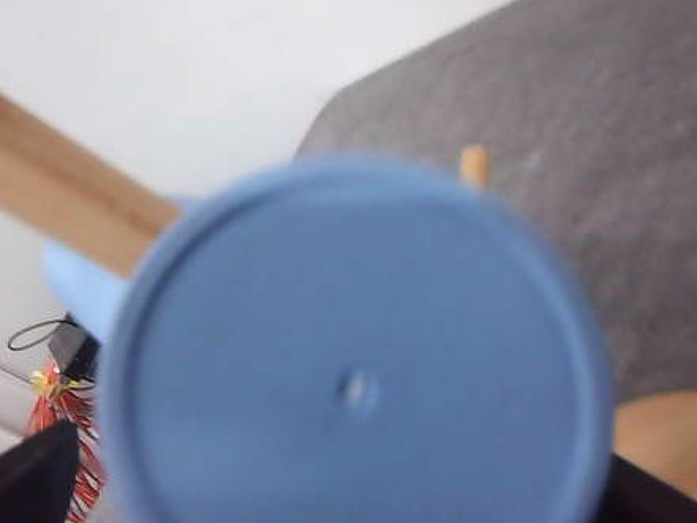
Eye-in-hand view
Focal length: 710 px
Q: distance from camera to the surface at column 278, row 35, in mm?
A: 853
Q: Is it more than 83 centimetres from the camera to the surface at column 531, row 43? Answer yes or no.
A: No.
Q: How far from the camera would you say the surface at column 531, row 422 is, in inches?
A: 3.3
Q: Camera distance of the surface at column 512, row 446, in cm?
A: 8.3
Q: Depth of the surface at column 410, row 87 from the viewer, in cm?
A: 80.7
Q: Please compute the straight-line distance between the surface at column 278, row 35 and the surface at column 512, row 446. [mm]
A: 829
